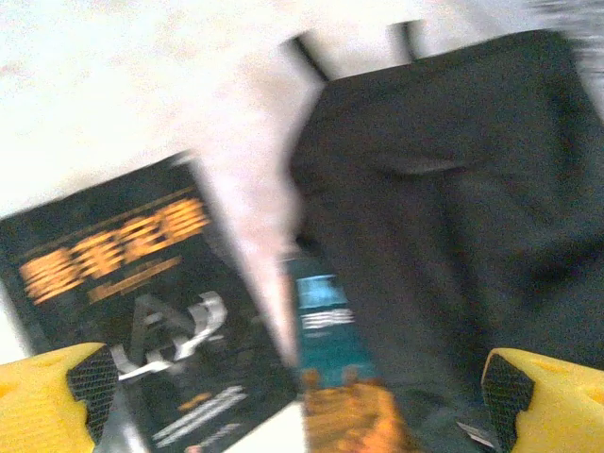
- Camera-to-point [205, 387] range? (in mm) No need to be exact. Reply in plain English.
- That's 263 millimeters.
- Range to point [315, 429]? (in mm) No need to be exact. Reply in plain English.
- Somewhere near 293 millimeters.
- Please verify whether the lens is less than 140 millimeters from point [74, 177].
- no
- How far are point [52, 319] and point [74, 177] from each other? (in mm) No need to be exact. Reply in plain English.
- Around 101 millimeters.
